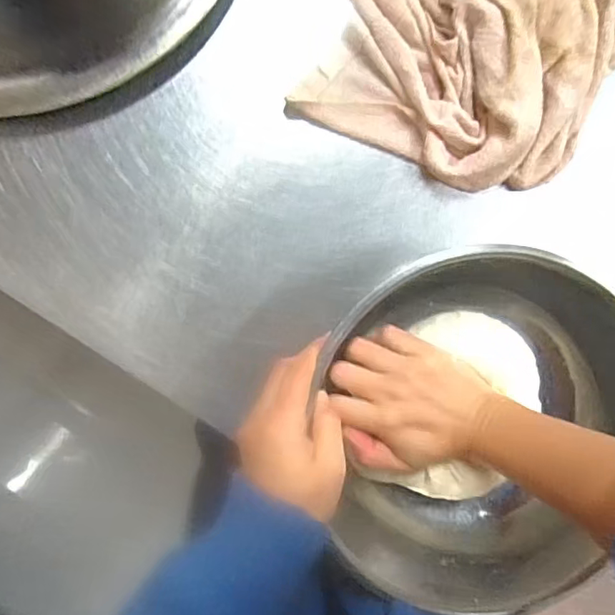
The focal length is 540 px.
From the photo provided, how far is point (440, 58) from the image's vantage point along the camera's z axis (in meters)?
0.397

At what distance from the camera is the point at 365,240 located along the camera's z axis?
1.402 ft

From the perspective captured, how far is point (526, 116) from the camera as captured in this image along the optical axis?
38.7cm

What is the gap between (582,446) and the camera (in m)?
0.303

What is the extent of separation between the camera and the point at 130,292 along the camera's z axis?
42.9 centimetres

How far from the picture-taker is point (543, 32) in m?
0.389

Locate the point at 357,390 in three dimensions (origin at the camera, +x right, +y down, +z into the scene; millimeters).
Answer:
(36, 59, 382)

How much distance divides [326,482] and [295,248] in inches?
7.19

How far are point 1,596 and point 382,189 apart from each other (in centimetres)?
148.0

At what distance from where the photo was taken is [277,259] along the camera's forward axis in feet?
1.412

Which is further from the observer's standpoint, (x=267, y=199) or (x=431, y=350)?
(x=267, y=199)

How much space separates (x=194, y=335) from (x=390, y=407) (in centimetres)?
16.7

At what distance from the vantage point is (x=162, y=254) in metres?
0.429

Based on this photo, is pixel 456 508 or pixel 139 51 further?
pixel 456 508

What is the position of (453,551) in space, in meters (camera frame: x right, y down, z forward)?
(0.116, 0.194, 0.417)

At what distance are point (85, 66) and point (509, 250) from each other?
31.8 centimetres

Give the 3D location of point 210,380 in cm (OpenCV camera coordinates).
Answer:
(-7.5, 5.8, 43.1)

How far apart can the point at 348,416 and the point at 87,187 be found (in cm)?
25.9

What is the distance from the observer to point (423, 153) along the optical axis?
0.411m

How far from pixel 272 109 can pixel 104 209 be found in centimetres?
14.8
